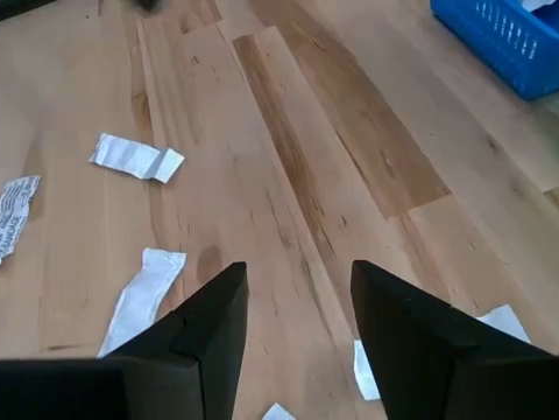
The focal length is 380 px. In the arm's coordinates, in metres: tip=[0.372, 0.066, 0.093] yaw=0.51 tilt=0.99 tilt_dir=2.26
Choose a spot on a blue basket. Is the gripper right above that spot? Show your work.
Blue basket: at (522, 41)
Where the gripper would land: (342, 358)
Gap right in the image ≈ 0.128 m
Gap up in the image ≈ 0.164 m
Image right, in the arm's axes = (cos(yaw), sin(yaw)) = (cos(0.51), sin(0.51)) = (0.873, 0.488)
Image up, in the arm's axes = (-sin(yaw), cos(yaw)) = (-0.488, 0.873)
Move = gap right * image right + gap up * image up = 0.128 * (0.873, 0.488) + 0.164 * (-0.488, 0.873) = (0.032, 0.206) m
New position = tip + move = (0.372, 0.066) + (0.032, 0.206) = (0.404, 0.272) m
Length of the move = sqrt(0.032^2 + 0.206^2) = 0.208 m
Lined up (within 0.02 m)? 0.208 >= 0.02, so no
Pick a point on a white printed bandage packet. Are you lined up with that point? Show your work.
White printed bandage packet: at (7, 223)
Where the gripper would land: (342, 358)
Gap right in the image ≈ -0.238 m
Gap up in the image ≈ 0.105 m
Image right, in the arm's axes = (cos(yaw), sin(yaw)) = (cos(0.51), sin(0.51)) = (0.873, 0.488)
Image up, in the arm's axes = (-sin(yaw), cos(yaw)) = (-0.488, 0.873)
Move = gap right * image right + gap up * image up = -0.238 * (0.873, 0.488) + 0.105 * (-0.488, 0.873) = (-0.259, -0.024) m
New position = tip + move = (0.372, 0.066) + (-0.259, -0.024) = (0.113, 0.042) m
Length of the move = sqrt((-0.259)^2 + (-0.024)^2) = 0.260 m
Lined up (within 0.02 m)? 0.260 >= 0.02, so no
